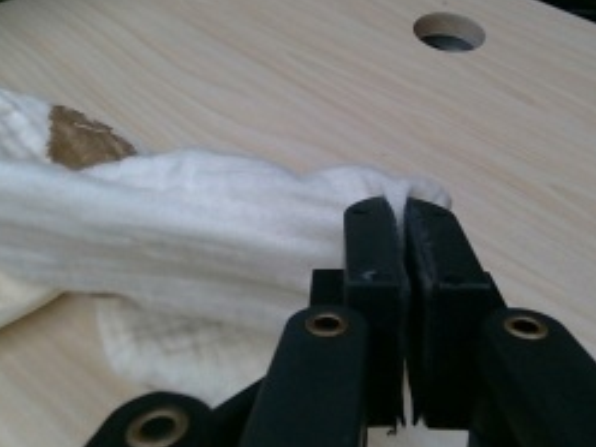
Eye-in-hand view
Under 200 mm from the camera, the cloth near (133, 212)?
Yep
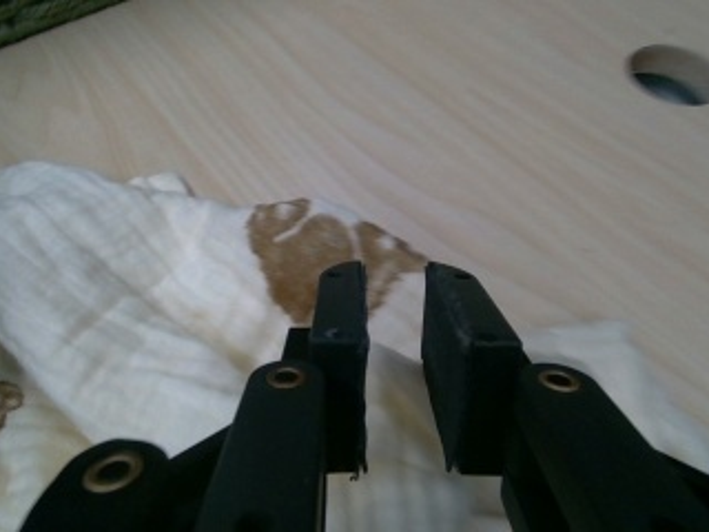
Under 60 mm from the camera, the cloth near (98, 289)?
Nope
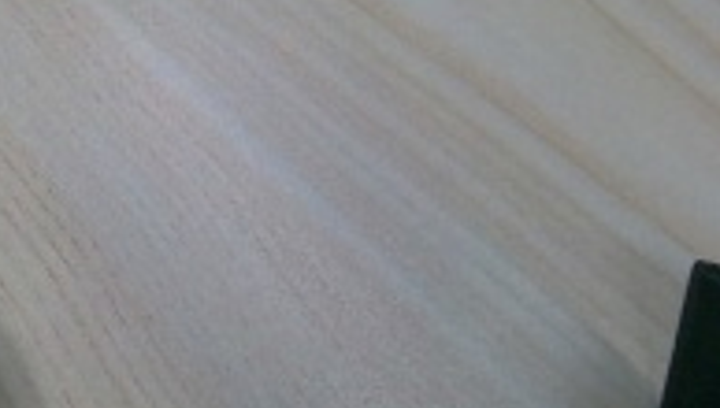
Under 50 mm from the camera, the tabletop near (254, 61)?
Nope
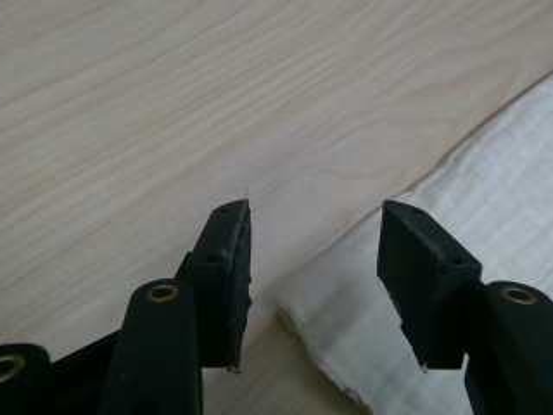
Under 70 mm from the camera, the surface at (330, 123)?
Nope
